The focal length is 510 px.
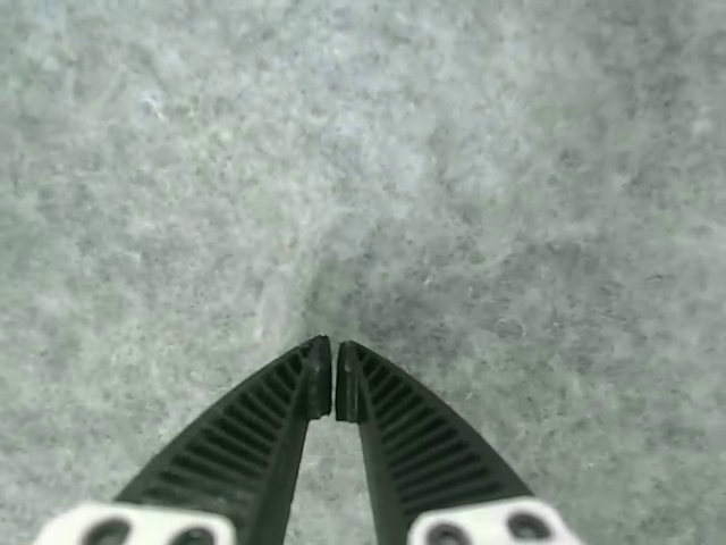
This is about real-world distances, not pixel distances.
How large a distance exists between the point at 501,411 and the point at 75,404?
0.111 metres

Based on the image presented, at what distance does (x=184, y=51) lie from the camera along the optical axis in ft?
0.413

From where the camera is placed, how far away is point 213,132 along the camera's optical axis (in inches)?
5.02

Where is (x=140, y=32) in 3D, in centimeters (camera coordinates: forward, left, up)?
(12.5, 5.3, 5.7)

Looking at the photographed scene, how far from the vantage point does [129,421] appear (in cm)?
13.4

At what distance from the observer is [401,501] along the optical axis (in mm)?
81

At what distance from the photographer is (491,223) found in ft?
0.430

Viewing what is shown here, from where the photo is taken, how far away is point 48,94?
0.126 meters

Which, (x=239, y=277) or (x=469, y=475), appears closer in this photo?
(x=469, y=475)

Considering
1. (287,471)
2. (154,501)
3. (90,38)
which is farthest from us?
(90,38)

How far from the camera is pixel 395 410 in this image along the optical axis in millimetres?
102

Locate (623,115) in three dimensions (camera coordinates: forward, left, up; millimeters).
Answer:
(129, -66, 38)

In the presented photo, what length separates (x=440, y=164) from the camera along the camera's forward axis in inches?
5.10

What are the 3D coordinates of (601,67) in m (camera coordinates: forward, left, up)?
(0.128, -0.061, 0.049)

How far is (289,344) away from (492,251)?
0.188 ft

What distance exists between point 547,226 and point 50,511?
0.491 feet

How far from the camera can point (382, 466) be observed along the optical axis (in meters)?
0.090

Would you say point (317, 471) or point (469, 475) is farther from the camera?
point (317, 471)

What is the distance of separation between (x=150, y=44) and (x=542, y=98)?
97 millimetres

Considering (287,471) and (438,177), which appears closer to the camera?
(287,471)

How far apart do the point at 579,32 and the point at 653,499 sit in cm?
12.3

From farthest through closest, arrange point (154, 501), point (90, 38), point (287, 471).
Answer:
1. point (90, 38)
2. point (287, 471)
3. point (154, 501)

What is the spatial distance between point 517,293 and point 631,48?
6.7 centimetres
